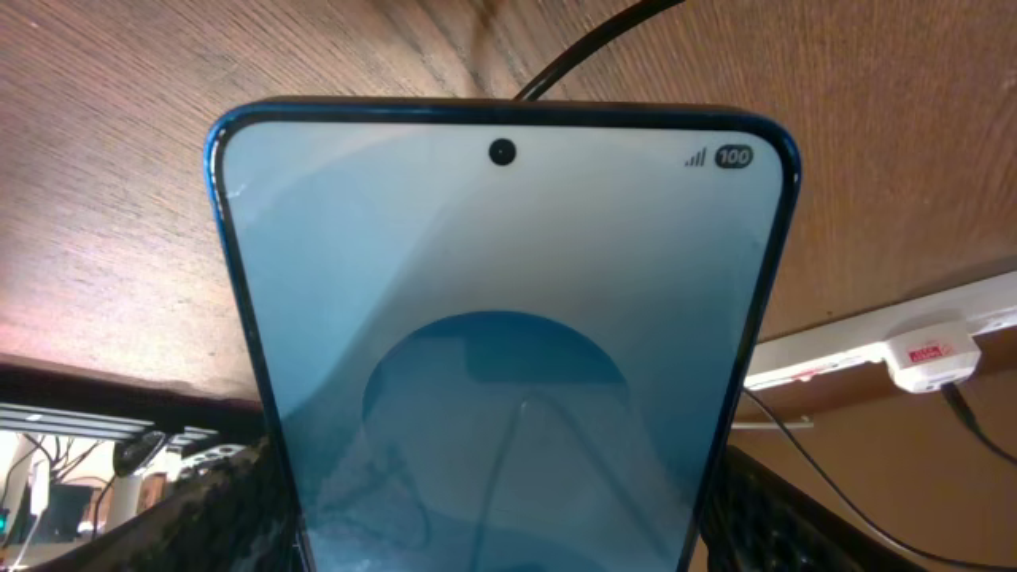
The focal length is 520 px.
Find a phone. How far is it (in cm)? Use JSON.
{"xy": [502, 256], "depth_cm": 7.3}
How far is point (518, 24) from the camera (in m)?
0.148
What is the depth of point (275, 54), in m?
0.146
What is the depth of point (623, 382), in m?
0.081
